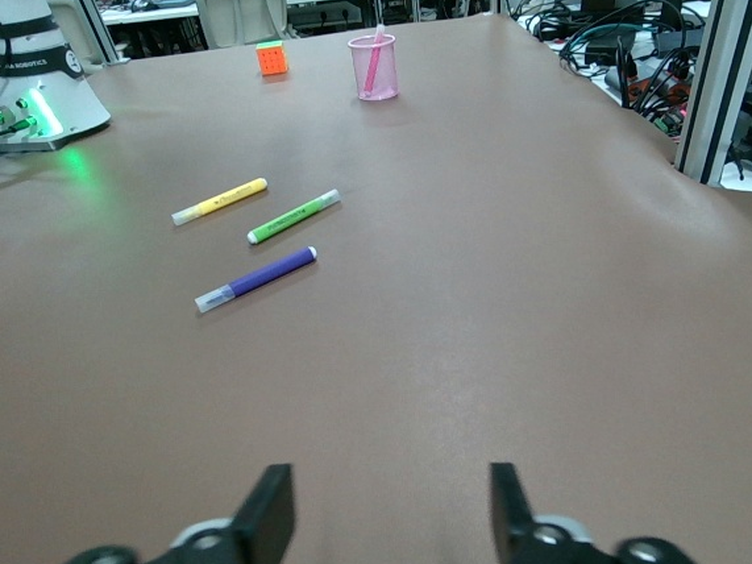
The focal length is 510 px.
Tell me the sideways distance I'd have to cover to line up with the blue marker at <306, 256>. A rough figure will do. Answer: 0.11 meters to the left
How far past the fingertips, in the pointing direction, is the blue marker? A rough figure will do. Answer: 0.39 meters
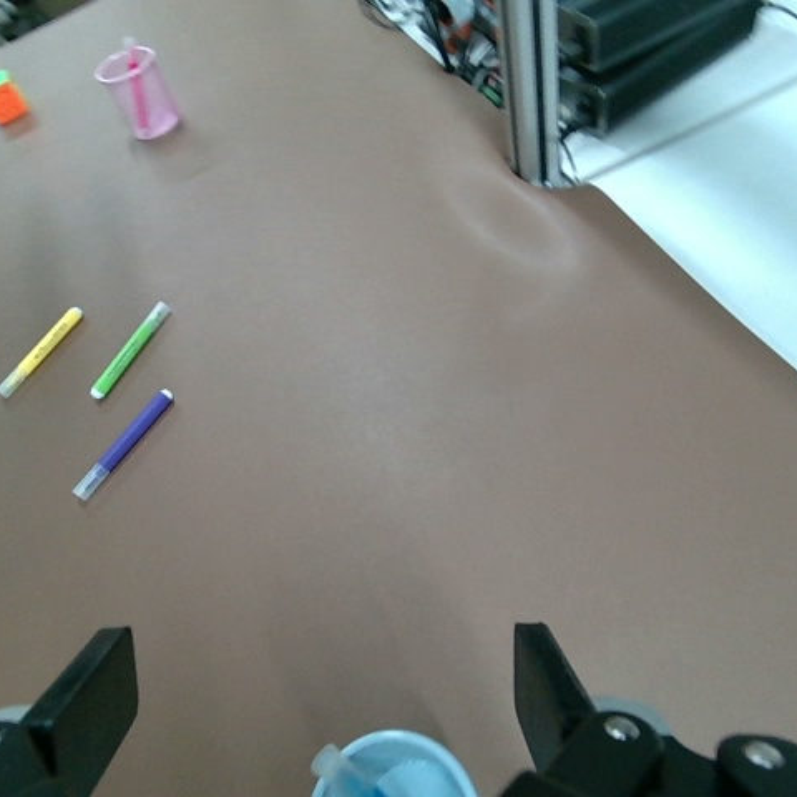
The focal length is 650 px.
Tell me the sideways distance I'd have to cover to line up with the light blue cup. A rough figure will do. Answer: 0.04 meters to the right
How far past the fingertips, in the pointing direction, is the light blue cup? A rough figure will do. Answer: 0.20 meters
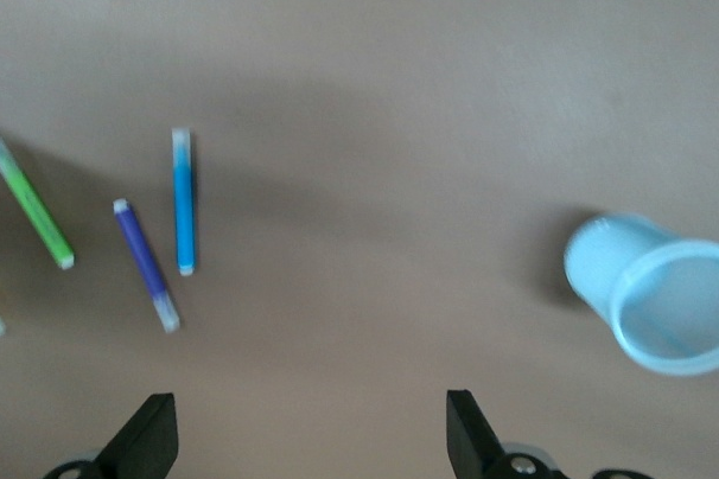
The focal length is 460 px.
Tell me the sideways distance I'd have to cover to line up with the blue marker at <127, 218>. A rough figure will do. Answer: 0.19 meters to the left
How far past the fingertips, in the pointing direction, is the light blue cup? A rough figure will do. Answer: 0.19 meters
